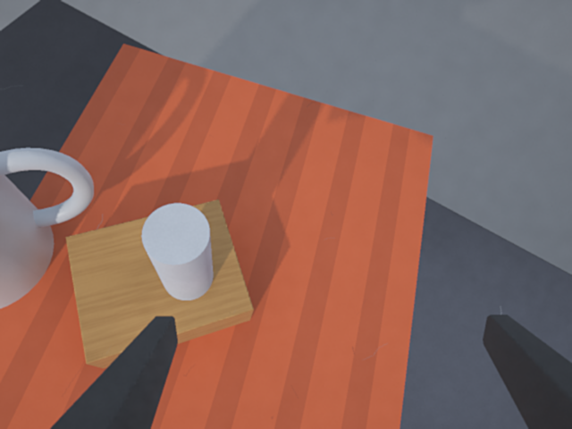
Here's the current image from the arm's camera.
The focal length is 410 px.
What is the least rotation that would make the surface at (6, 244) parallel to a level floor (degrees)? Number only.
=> 90
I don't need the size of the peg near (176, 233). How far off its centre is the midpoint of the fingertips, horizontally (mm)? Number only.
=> 68
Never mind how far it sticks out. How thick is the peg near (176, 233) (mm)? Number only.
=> 27
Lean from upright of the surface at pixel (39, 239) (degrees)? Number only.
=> 0
